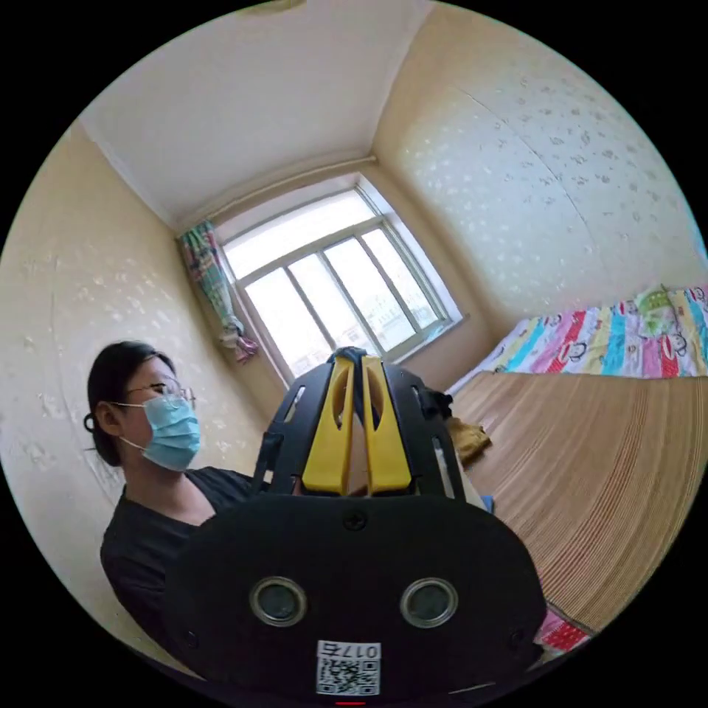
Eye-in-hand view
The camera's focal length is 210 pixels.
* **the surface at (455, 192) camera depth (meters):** 1.44
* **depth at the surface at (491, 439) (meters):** 0.79
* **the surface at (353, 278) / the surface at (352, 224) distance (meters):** 0.69
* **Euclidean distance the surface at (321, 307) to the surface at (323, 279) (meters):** 0.29
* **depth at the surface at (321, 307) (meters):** 1.93
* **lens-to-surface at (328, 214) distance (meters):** 2.04
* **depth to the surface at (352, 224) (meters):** 2.04
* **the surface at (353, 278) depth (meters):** 2.01
